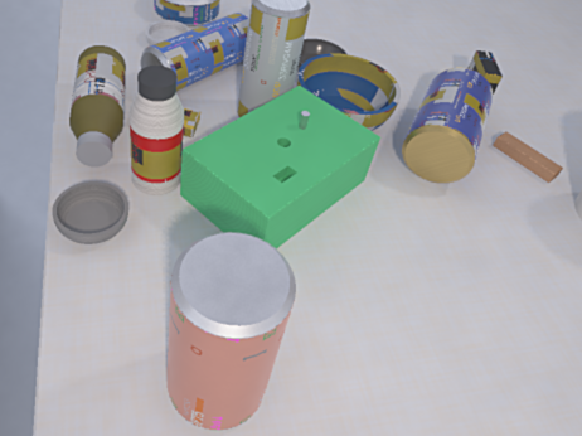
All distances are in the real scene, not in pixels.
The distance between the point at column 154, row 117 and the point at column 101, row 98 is 9.2 cm.
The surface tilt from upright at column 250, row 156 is 90°.
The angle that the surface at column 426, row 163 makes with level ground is 90°.
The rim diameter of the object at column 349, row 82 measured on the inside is 9.7 cm.
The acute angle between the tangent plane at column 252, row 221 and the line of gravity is 0°.
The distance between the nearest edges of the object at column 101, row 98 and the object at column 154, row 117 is 1.7 cm.
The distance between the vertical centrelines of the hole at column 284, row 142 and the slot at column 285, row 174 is 3.9 cm.
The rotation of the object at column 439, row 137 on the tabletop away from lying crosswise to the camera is 67°.
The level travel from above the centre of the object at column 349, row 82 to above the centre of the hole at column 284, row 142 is 13.7 cm.
